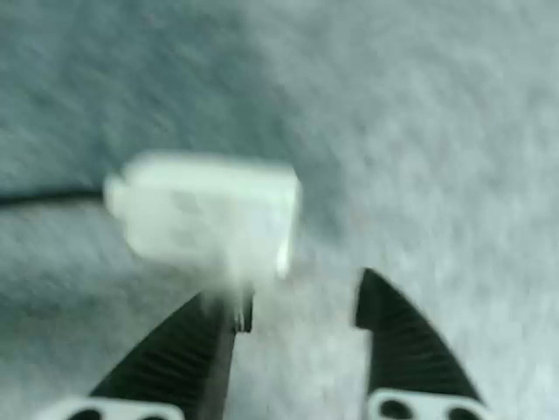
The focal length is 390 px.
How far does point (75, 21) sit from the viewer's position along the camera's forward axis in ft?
0.33

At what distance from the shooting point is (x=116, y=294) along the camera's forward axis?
141mm

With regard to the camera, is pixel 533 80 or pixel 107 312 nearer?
pixel 533 80

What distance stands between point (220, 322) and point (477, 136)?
9.0 centimetres

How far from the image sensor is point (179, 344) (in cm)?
9.3

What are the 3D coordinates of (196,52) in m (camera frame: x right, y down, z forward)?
(-0.025, -0.042, 0.105)

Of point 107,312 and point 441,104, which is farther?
point 107,312

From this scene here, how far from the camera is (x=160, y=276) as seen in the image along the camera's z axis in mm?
137

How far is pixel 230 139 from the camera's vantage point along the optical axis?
11.6 centimetres

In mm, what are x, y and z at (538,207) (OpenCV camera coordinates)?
(81, -1, 128)

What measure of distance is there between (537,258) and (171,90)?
13.2 centimetres

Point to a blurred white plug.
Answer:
(204, 214)

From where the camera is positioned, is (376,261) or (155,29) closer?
(155,29)

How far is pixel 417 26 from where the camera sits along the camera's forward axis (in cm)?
10.3

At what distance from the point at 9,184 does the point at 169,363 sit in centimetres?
8.0

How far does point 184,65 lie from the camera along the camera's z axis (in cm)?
10.6

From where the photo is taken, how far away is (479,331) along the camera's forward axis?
0.15 meters

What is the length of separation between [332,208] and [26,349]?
0.425ft
